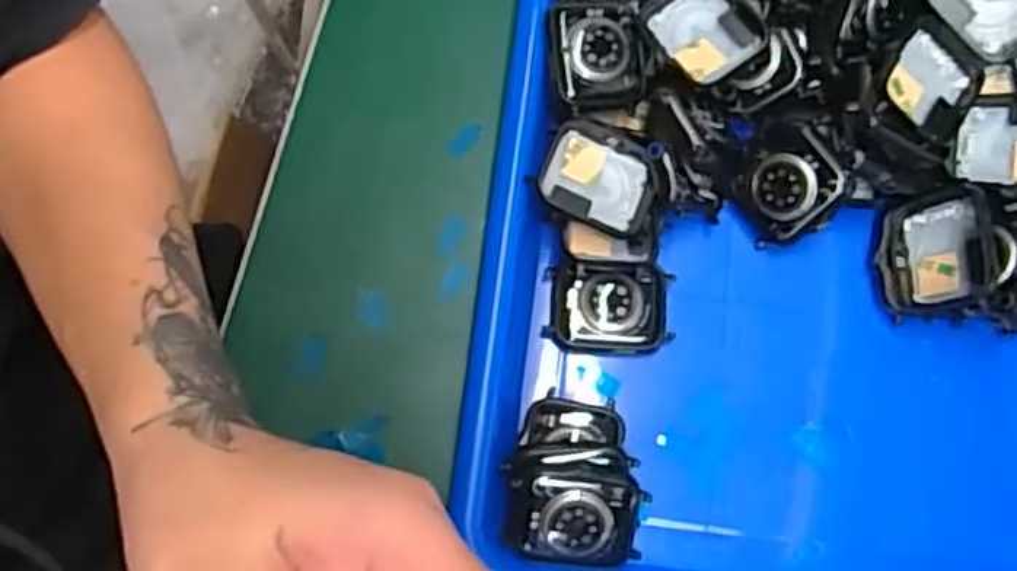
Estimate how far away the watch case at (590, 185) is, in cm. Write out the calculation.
Endpoints: (546, 157), (654, 202)
Physical span ≈ 4.4 cm
Span in the image = √((654 − 546)² + (202 − 157)²) = 117 px
Focal length ≈ 930 px
Depth = focal length × physical span ÷ span in the image = 930 × 4.4 ÷ 117 = 35.0 cm
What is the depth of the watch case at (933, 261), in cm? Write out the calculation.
Endpoints: (949, 187), (949, 316)
Physical span ≈ 4.8 cm
Span in the image = 316 − 187 = 129 px
Depth = focal length × physical span ÷ span in the image = 930 × 4.8 ÷ 129 = 34.6 cm
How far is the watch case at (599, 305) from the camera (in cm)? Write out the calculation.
Endpoints: (541, 333), (672, 333)
Physical span ≈ 5.0 cm
Span in the image = 672 − 541 = 131 px
Depth = focal length × physical span ÷ span in the image = 930 × 5.0 ÷ 131 = 35.5 cm
